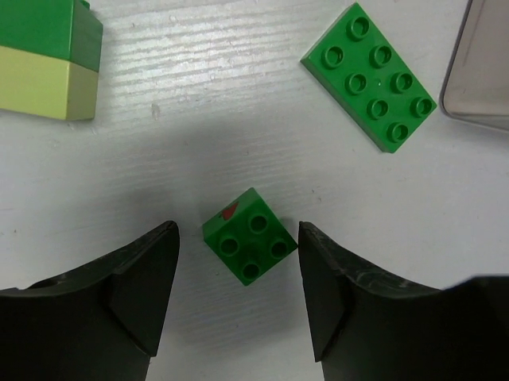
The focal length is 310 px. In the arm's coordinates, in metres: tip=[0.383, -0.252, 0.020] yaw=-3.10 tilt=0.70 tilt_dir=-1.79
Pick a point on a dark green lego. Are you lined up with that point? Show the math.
Dark green lego: at (60, 29)
Going straight down, the gripper lands at: (237, 228)
Offset right in the image: about -0.060 m
Offset up in the image: about 0.078 m
Image right, in the arm's axes = (cos(yaw), sin(yaw)) = (cos(-3.10), sin(-3.10)) = (-0.999, -0.042)
Image up, in the arm's axes = (-sin(yaw), cos(yaw)) = (0.042, -0.999)
Move = offset right * image right + offset up * image up = -0.060 * (-0.999, -0.042) + 0.078 * (0.042, -0.999) = (0.063, -0.075) m
Target = tip + move = (0.383, -0.252) + (0.063, -0.075) = (0.446, -0.327) m
Distance to move = sqrt(0.063^2 + (-0.075)^2) = 0.098 m
Lined up (within 0.02 m)? 0.098 >= 0.02, so no
